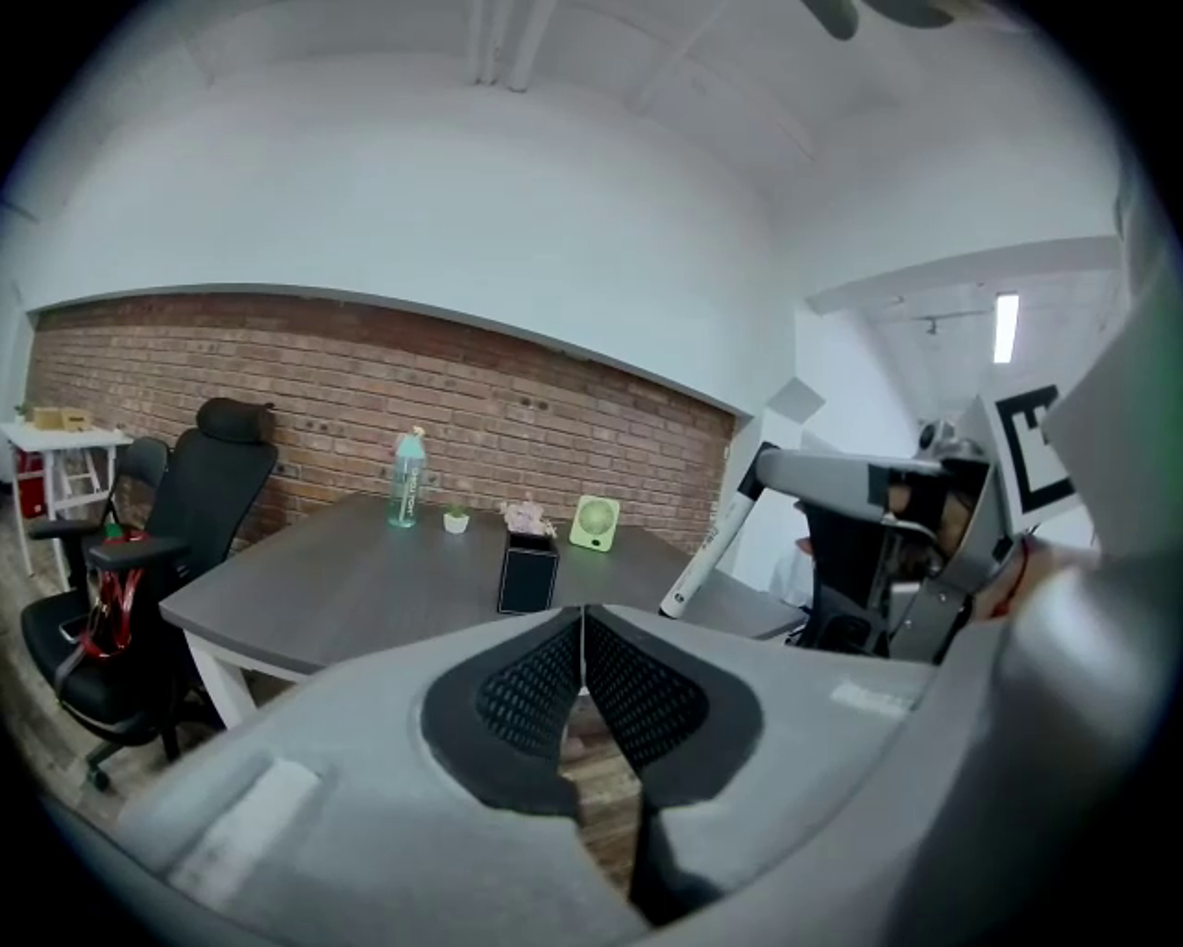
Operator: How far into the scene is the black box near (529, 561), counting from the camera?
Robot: about 44.1 cm
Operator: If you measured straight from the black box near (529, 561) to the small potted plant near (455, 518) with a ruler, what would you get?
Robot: about 41.7 cm
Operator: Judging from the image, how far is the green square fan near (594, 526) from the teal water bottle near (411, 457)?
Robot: about 58.1 cm
